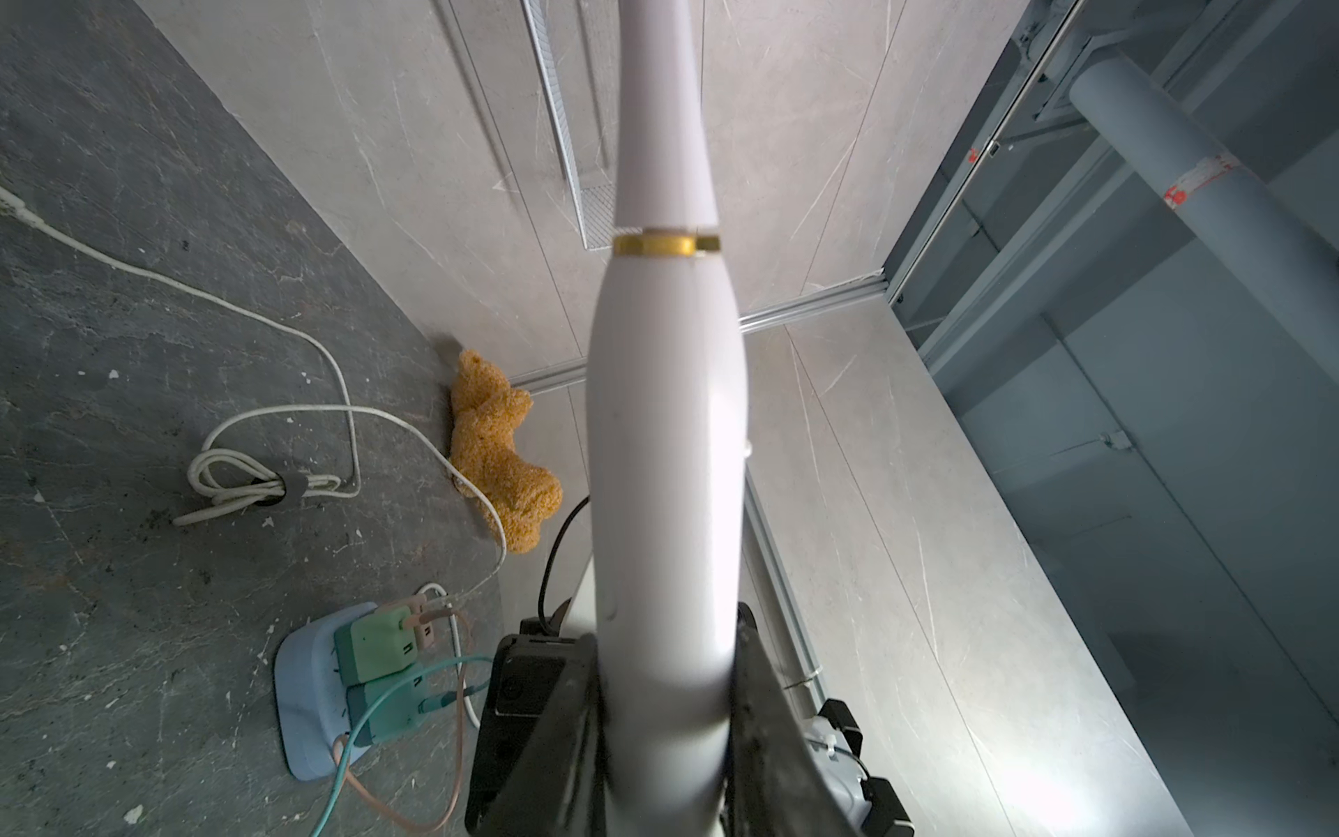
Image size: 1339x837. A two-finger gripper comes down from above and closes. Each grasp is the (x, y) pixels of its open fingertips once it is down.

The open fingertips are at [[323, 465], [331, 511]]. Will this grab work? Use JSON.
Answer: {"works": false, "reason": "off_balance"}

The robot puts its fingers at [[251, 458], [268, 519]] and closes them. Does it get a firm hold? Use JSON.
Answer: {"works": true}

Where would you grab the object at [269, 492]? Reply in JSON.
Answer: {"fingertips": [[258, 454], [279, 527]]}

